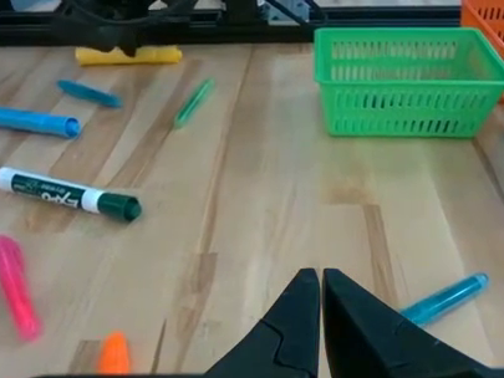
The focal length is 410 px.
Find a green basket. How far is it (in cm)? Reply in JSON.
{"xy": [427, 91], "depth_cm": 30.9}
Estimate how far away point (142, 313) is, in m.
0.229
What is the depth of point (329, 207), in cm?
29.0
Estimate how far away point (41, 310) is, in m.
0.232
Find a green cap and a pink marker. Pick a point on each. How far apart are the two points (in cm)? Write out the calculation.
Green cap: pixel (117, 205), depth ≈ 27.5 cm
Pink marker: pixel (6, 253), depth ≈ 25.2 cm
Gap across the image ≈ 6.8 cm
Depth gap = 27.5 − 25.2 = 2.3 cm
Total distance = √(gap across the image² + depth gap²) = √(6.8² + 2.3²) = 7.2 cm
